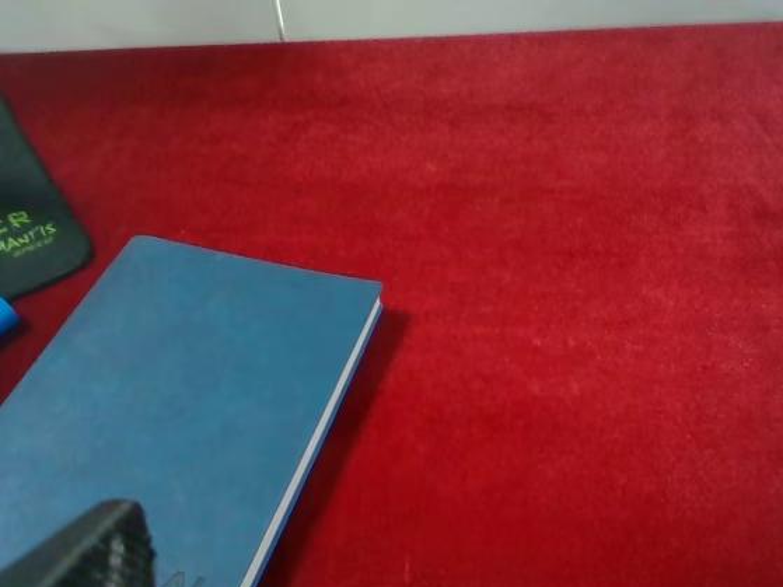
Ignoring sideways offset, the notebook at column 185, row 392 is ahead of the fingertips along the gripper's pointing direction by 28.3cm.
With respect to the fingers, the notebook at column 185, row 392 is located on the left.
